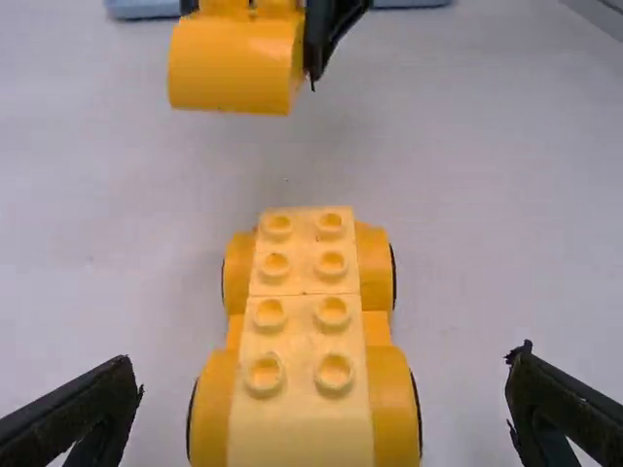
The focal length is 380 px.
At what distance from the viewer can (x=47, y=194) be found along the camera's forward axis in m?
0.205

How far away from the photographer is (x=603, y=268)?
0.160m

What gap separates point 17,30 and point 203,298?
0.433 metres

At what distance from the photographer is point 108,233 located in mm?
182

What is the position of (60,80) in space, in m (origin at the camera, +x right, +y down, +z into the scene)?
(-0.211, -0.128, 0.307)

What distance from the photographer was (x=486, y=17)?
378mm

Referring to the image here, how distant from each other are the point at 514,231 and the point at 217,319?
0.138 meters

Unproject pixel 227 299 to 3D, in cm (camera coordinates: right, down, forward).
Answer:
(-3.0, 2.0, 12.1)

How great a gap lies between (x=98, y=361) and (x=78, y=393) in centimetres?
7.4

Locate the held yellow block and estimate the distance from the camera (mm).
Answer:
(235,63), 95 mm

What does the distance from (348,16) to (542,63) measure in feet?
0.787

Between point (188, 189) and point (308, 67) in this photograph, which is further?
point (188, 189)

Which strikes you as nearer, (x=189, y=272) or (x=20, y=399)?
(x=20, y=399)

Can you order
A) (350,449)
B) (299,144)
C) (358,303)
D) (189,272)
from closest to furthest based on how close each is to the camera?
(350,449) → (358,303) → (189,272) → (299,144)

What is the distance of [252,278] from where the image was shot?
11.0 centimetres

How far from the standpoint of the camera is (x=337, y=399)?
3.39 inches

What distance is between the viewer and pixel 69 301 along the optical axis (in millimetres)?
156

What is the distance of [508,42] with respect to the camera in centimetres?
33.1
